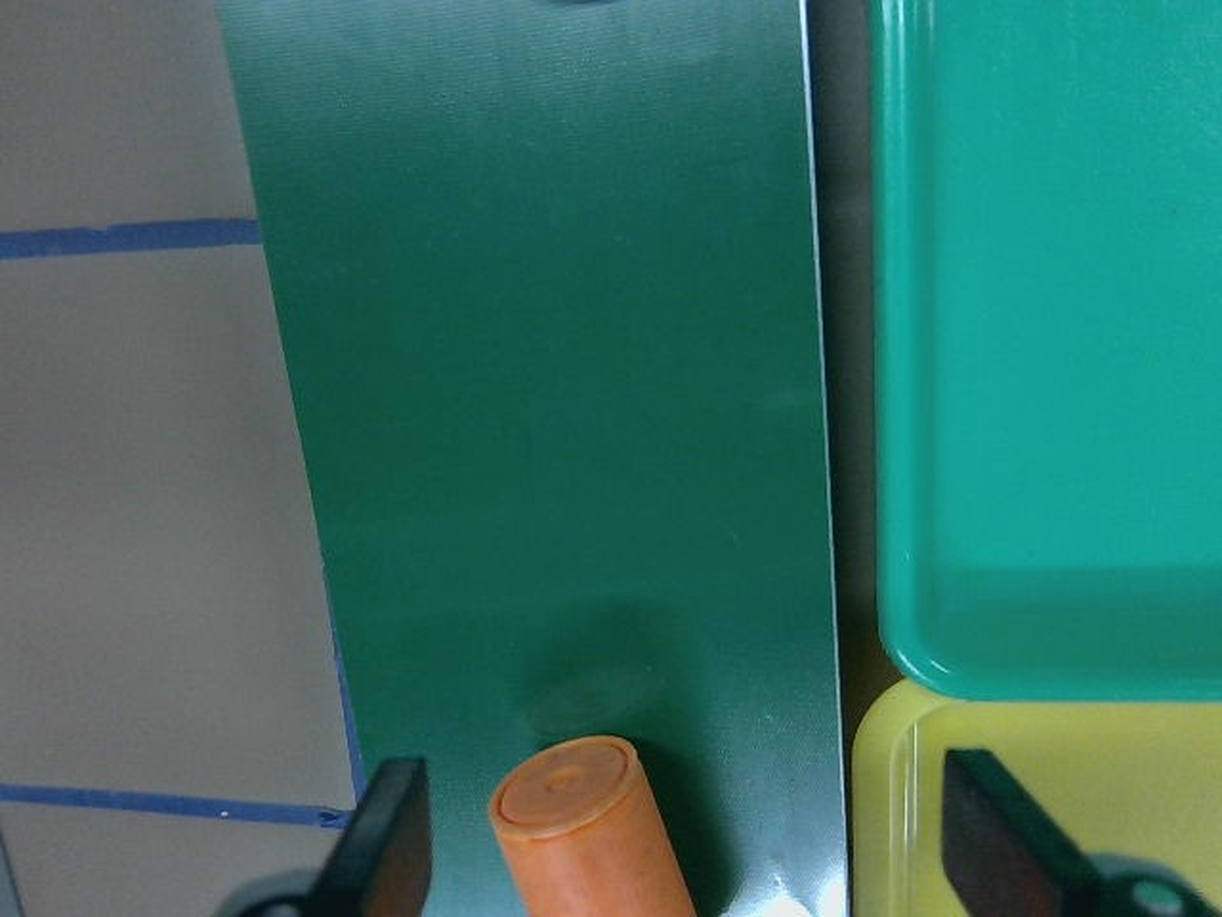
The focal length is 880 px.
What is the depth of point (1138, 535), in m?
0.29
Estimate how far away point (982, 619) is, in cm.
29.6
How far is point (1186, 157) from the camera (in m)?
0.26
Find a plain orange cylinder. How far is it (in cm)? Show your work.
Pixel: (579, 830)
Opposite edges: (513, 871), (660, 818)
Size in pixels = sqrt((660 - 513)^2 + (871 - 818)^2) = 156 px
True size ≈ 4.3 cm
Depth = focal length * true size / size in pixels = 880 * 4.3 / 156 = 24.3 cm
